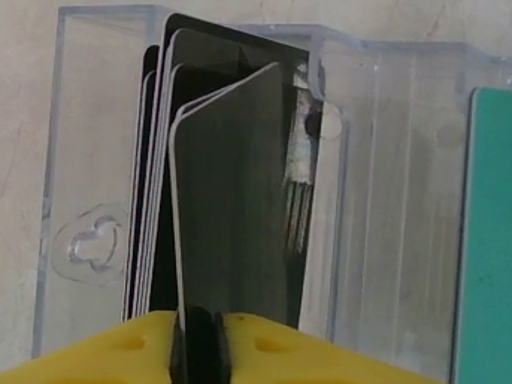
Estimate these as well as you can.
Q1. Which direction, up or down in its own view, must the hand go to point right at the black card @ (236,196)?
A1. Up.

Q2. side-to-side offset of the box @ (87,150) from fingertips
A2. 4.6 centimetres left.

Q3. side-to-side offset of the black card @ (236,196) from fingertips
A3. 0.6 centimetres right.

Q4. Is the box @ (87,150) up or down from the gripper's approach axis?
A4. Down.

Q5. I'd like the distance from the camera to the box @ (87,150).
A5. 24.1 centimetres.

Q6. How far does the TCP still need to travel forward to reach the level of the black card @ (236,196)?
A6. 2.1 centimetres.

